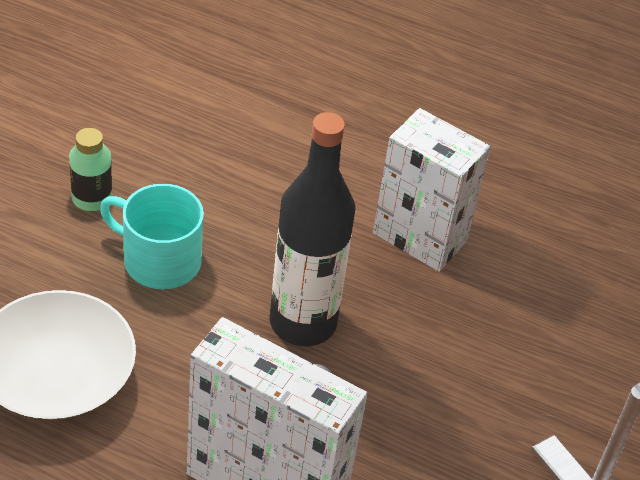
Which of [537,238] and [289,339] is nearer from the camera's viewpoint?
[289,339]

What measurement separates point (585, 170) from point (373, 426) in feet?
1.604

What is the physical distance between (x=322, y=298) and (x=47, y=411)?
0.307m

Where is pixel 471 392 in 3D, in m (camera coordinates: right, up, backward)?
(0.164, -0.165, -1.499)

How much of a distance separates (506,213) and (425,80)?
248mm

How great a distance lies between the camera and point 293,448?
1.262 m

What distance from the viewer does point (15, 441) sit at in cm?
140.7

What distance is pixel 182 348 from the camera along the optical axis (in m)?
1.503

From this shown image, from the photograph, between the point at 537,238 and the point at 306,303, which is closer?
the point at 306,303

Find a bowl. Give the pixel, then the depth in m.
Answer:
(62, 354), 1.479 m

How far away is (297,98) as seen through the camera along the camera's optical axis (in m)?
1.785

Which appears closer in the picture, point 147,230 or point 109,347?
point 109,347

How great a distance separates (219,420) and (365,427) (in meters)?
0.215

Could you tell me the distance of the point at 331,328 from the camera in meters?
1.520

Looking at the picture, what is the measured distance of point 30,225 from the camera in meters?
1.601

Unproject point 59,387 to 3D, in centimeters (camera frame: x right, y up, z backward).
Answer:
(-27.2, -15.4, -145.1)

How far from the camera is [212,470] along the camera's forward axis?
136.6 cm

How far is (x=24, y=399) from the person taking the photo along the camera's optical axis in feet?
4.706
